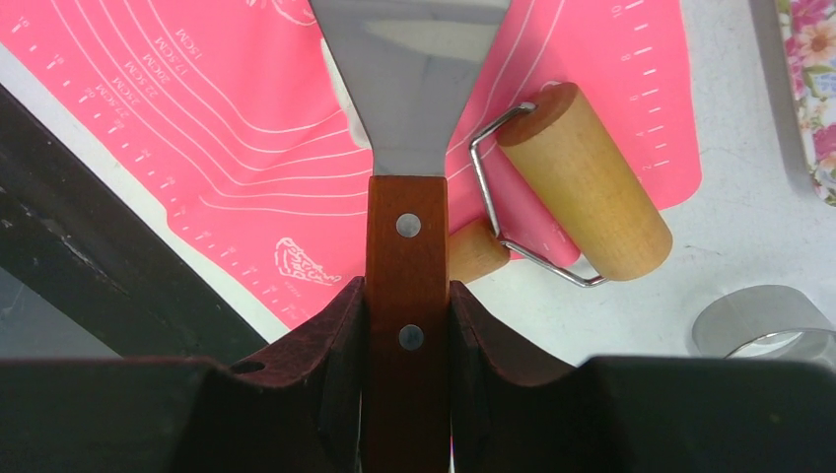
Scanning this image left to right, as in English, would you reach the rolling pin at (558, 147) after or before the centre? after
Where should a text box go to avoid covering the rolling pin, right or left? left
